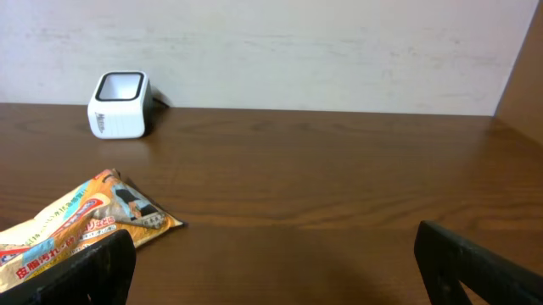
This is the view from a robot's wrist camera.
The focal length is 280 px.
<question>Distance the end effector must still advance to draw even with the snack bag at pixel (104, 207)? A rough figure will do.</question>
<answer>around 16 cm</answer>
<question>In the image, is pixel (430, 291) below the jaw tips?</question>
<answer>yes</answer>
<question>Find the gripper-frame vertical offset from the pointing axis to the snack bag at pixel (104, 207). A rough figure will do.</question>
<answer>down 10 cm</answer>
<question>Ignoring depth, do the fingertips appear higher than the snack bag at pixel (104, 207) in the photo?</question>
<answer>no</answer>
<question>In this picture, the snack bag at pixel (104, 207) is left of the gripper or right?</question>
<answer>left</answer>
